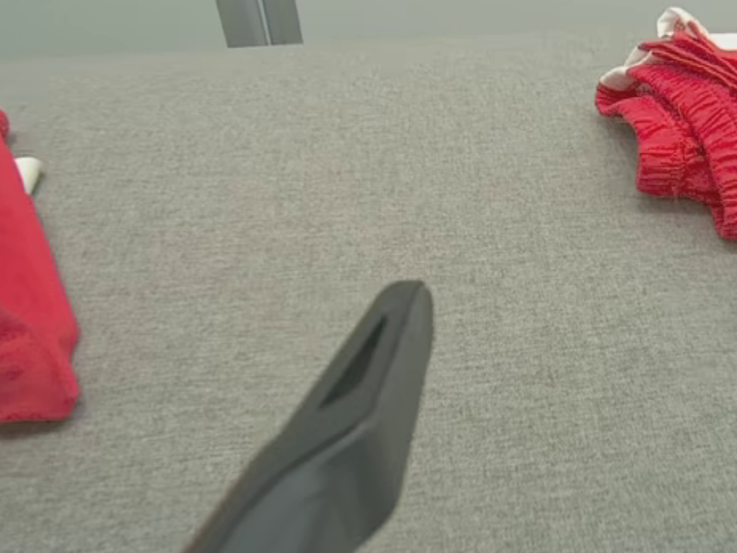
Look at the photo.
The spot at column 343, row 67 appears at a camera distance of 43.2 cm.
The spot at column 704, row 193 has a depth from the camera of 28.7 cm.
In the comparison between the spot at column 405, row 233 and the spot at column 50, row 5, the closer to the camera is the spot at column 405, row 233.
